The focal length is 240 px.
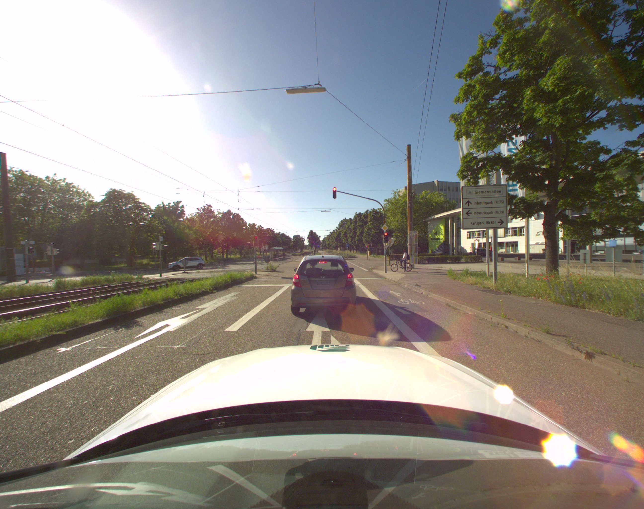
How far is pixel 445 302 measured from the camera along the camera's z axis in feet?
24.1

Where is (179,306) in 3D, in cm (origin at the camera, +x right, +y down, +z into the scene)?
(-453, 163, 742)

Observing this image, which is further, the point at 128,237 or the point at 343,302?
the point at 128,237

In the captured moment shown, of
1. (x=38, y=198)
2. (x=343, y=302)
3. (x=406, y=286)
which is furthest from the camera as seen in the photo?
(x=38, y=198)

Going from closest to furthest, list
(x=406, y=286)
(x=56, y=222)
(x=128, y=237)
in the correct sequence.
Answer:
1. (x=406, y=286)
2. (x=128, y=237)
3. (x=56, y=222)

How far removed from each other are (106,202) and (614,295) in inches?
2121

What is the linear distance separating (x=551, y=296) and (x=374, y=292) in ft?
17.4

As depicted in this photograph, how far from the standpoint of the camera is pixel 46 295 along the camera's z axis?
427 inches

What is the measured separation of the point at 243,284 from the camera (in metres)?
12.6

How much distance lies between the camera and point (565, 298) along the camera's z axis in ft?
21.6

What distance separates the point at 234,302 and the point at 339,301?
153 inches

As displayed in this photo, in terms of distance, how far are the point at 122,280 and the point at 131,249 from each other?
94.5 feet

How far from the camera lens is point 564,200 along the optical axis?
1115cm

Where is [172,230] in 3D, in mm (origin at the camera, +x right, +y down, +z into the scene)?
(-27589, -4034, 43199)

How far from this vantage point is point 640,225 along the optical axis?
29.4 ft

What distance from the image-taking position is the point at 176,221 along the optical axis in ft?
150

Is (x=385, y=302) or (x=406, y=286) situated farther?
(x=406, y=286)

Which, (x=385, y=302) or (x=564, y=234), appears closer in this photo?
(x=385, y=302)

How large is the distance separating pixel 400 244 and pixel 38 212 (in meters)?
64.4

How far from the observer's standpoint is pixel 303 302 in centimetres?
583

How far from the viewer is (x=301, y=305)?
229 inches

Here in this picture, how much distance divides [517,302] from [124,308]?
1047cm

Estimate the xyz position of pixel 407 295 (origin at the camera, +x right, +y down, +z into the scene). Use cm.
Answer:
(303, 155, 897)
